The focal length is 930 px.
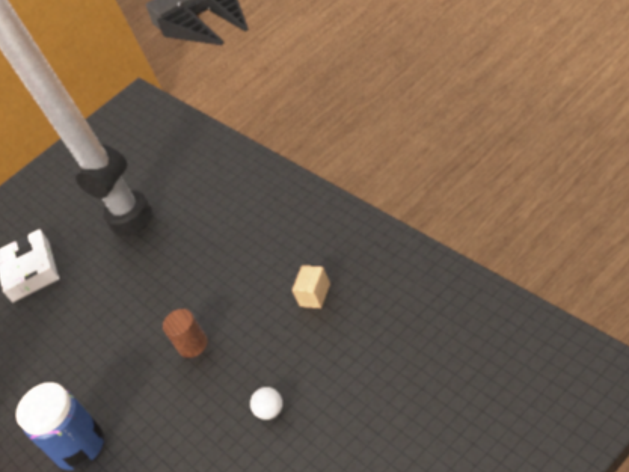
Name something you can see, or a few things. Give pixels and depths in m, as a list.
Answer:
- box [26, 266]: 1.398 m
- ball [266, 403]: 1.096 m
- cylinder [184, 334]: 1.188 m

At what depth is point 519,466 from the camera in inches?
38.93

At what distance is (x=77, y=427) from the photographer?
1.113 metres

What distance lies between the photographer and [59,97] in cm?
125.3

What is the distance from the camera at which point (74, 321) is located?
1.330m

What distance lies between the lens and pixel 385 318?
117.3 centimetres

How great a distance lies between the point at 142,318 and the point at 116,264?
128 millimetres

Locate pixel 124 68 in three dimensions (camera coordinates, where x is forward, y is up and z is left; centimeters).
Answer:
(263.4, 47.3, 53.7)

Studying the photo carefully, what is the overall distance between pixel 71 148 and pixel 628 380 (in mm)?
800

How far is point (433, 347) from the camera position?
1123 millimetres

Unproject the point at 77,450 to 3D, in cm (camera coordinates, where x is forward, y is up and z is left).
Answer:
(112.5, -26.2, 29.0)

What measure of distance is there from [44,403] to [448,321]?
50.0 centimetres

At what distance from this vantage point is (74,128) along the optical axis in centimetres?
128.6

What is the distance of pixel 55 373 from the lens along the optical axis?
1274 millimetres

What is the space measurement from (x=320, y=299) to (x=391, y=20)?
5.589ft
